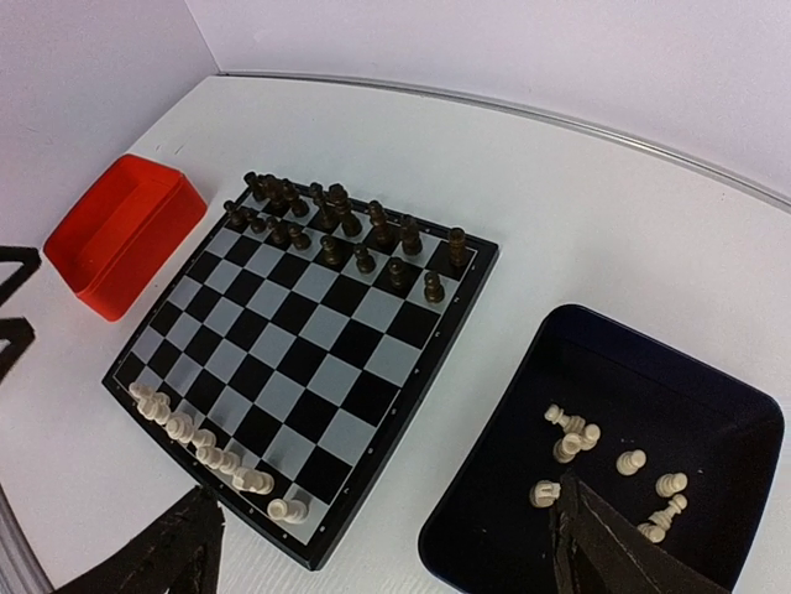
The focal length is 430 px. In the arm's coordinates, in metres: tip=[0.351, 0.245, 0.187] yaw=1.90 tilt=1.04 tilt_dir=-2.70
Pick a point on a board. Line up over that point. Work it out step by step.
Board: at (294, 355)
Going straight down, the gripper lands at: (443, 527)
Gap right in the picture ≈ -0.105 m
Gap up in the picture ≈ 0.131 m
Picture right, in the arm's axes = (cos(yaw), sin(yaw)) = (cos(1.90), sin(1.90)) = (-0.323, 0.946)
Picture up, in the arm's axes = (-sin(yaw), cos(yaw)) = (-0.946, -0.323)
Move = gap right × picture right + gap up × picture up = -0.105 × (-0.323, 0.946) + 0.131 × (-0.946, -0.323) = (-0.090, -0.142) m
Goal = tip + move = (0.351, 0.245) + (-0.090, -0.142) = (0.261, 0.103) m
Length of the move = √((-0.090)² + (-0.142)²) = 0.168 m
Lined up to begin with (within 0.02 m)? 0.168 ≥ 0.02, so no
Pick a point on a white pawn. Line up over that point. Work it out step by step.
White pawn: at (630, 463)
Going straight down, the gripper lands at: (443, 527)
Gap right in the picture ≈ 0.124 m
Gap up in the picture ≈ 0.023 m
Picture right, in the arm's axes = (cos(yaw), sin(yaw)) = (cos(1.90), sin(1.90)) = (-0.323, 0.946)
Picture up, in the arm's axes = (-sin(yaw), cos(yaw)) = (-0.946, -0.323)
Move = gap right × picture right + gap up × picture up = 0.124 × (-0.323, 0.946) + 0.023 × (-0.946, -0.323) = (-0.062, 0.110) m
Goal = tip + move = (0.351, 0.245) + (-0.062, 0.110) = (0.289, 0.355) m
Length of the move = √((-0.062)² + 0.110²) = 0.126 m
Lined up to begin with (within 0.02 m)? 0.126 ≥ 0.02, so no
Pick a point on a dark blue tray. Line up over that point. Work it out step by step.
Dark blue tray: at (705, 426)
Going straight down, the gripper lands at: (443, 527)
Gap right in the picture ≈ 0.197 m
Gap up in the picture ≈ 0.039 m
Picture right, in the arm's axes = (cos(yaw), sin(yaw)) = (cos(1.90), sin(1.90)) = (-0.323, 0.946)
Picture up, in the arm's axes = (-sin(yaw), cos(yaw)) = (-0.946, -0.323)
Move = gap right × picture right + gap up × picture up = 0.197 × (-0.323, 0.946) + 0.039 × (-0.946, -0.323) = (-0.101, 0.174) m
Goal = tip + move = (0.351, 0.245) + (-0.101, 0.174) = (0.250, 0.419) m
Length of the move = √((-0.101)² + 0.174²) = 0.201 m
Lined up to begin with (within 0.02 m)? 0.201 ≥ 0.02, so no
